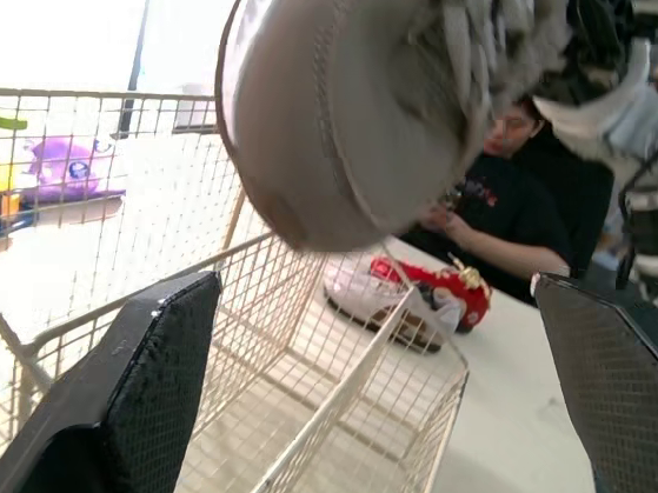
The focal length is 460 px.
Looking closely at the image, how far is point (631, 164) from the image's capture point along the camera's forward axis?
309 mm

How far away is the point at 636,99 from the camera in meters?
0.288

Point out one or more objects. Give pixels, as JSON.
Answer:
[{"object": "person", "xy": [511, 205]}]

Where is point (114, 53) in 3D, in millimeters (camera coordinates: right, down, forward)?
(-455, -411, 990)

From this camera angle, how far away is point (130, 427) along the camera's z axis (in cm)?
6.1

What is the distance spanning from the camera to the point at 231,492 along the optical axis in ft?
1.021

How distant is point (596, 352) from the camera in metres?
0.077

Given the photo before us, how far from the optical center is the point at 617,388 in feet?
0.232

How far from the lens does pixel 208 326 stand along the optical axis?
0.094 metres

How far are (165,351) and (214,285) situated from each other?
0.090ft

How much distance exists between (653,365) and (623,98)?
0.256 metres

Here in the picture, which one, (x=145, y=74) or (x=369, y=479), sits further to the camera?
(x=145, y=74)

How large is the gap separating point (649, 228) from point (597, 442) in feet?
1.016

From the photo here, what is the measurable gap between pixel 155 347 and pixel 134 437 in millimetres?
12

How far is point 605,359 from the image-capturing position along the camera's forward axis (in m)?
0.074

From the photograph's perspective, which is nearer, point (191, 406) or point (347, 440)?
point (191, 406)

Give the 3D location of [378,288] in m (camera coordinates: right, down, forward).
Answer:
(0.059, 0.050, 0.552)

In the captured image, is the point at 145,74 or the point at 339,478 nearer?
the point at 339,478
